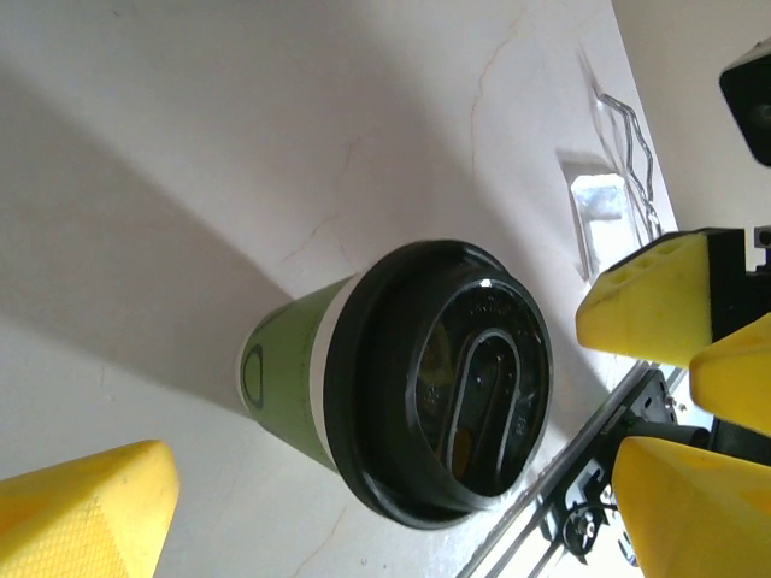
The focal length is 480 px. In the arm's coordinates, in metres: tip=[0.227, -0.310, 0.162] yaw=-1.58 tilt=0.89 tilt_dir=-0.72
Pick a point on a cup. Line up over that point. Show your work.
Cup: pixel (301, 372)
Spot straight below the gripper: (187, 417)
Gap right in the picture ≈ 0.009 m
Gap up in the picture ≈ 0.019 m
Picture right, in the arm's axes = (cos(yaw), sin(yaw)) = (cos(-1.58), sin(-1.58)) = (-0.009, -1.000)
Picture up, in the arm's axes = (-sin(yaw), cos(yaw)) = (1.000, -0.009)
Move = gap right × picture right + gap up × picture up = 0.009 × (-0.009, -1.000) + 0.019 × (1.000, -0.009) = (0.019, -0.009) m
Target = tip + move = (0.227, -0.310) + (0.019, -0.009) = (0.246, -0.319) m
Length of the move = √(0.019² + (-0.009)²) = 0.021 m
Lined up before moving (within 0.02 m)? 0.021 ≥ 0.02, so no
